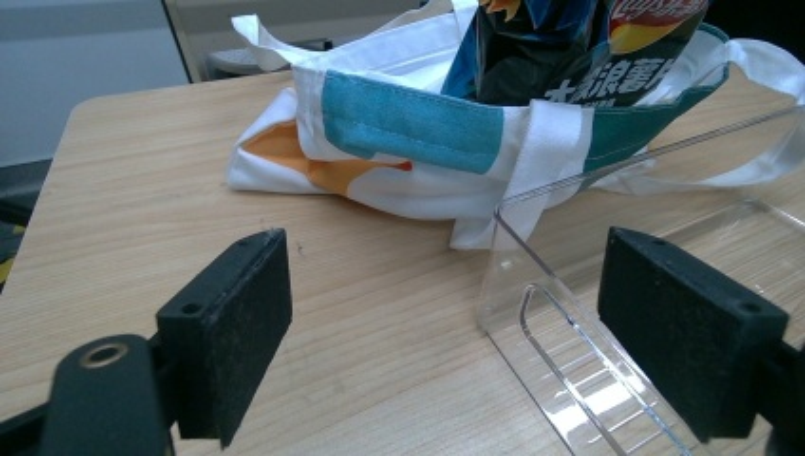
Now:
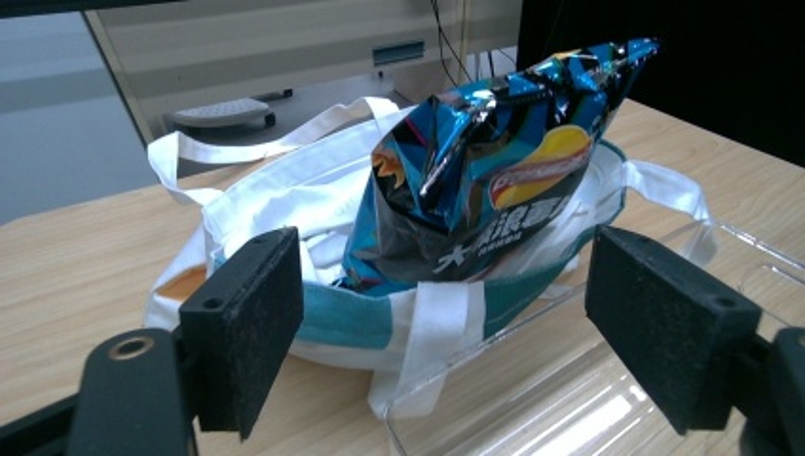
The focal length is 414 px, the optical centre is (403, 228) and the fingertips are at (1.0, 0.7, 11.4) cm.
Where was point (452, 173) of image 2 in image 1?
out of view
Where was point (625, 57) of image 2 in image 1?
out of view
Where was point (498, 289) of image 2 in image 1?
[606, 121]
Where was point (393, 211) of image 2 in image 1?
[502, 42]
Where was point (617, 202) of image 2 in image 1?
[720, 75]
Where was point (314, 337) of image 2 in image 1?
[417, 152]
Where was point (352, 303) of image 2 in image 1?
[464, 112]
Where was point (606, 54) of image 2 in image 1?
out of view
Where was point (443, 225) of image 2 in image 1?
[563, 39]
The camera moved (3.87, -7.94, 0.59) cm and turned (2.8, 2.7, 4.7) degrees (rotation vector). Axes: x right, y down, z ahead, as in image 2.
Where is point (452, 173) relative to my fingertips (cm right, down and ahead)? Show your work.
In image 1: out of view, so can't triangulate
Depth ≈ 17.0 cm
Right of the camera = (x − centre x) × depth / focal length = (452 − 403) × 17.0 / 414 = 2.0 cm
Down from the camera = (y − centre y) × depth / focal length = (173 − 228) × 17.0 / 414 = -2.3 cm
From the fingertips = (right, down, depth) − fingertips = (2.0, -2.3, 17.0) − (1.0, 0.7, 11.4) = (1.0, -3.0, 5.6) cm
Would the fingertips close on that exact spot? no
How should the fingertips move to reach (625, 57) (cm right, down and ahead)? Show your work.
In image 1: out of view, so can't triangulate
Depth ≈ 20.0 cm
Right of the camera ≈ 10.9 cm
Down from the camera ≈ -8.3 cm
From the fingertips = (right, down, depth) − fingertips = (10.9, -8.3, 20.0) − (1.0, 0.7, 11.4) = (9.9, -9.0, 8.6) cm
Would the fingertips close on that exact spot? no
